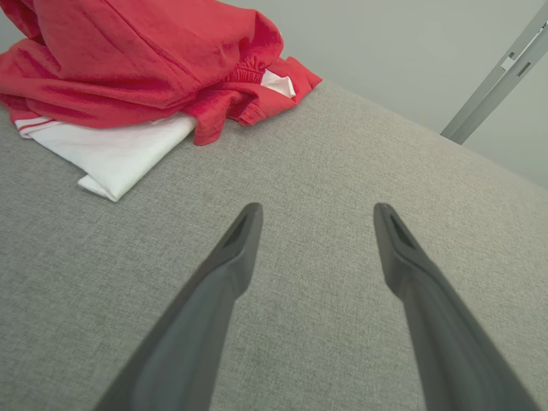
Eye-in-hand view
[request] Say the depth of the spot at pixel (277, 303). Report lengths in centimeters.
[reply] Somewhere near 18.3 cm.
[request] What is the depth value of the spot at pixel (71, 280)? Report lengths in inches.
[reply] Somewhere near 6.6 in.
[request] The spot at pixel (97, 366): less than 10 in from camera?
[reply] yes
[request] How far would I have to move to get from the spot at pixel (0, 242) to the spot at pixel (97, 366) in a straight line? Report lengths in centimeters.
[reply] Best guess: 9.2 cm.
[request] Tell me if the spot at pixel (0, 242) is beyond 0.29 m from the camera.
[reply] no
